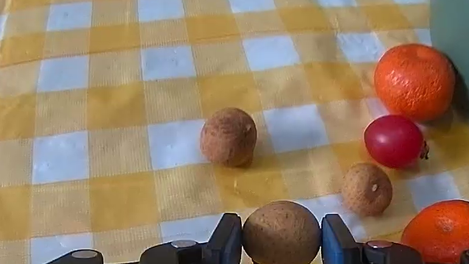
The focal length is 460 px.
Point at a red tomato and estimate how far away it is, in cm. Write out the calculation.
Position in the image: (393, 141)
Opposite edges: (368, 151), (420, 131)
Span in the image = sqrt((420 - 368)**2 + (151 - 131)**2) = 56 px
Real span ~ 2.9 cm
Distance from the camera = focal length * real span / span in the image = 460 * 2.9 / 56 = 23.8 cm
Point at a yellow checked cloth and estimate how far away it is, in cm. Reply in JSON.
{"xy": [14, 64], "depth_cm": 23.7}
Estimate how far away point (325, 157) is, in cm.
23.2
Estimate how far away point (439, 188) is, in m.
0.230
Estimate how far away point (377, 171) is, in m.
0.205
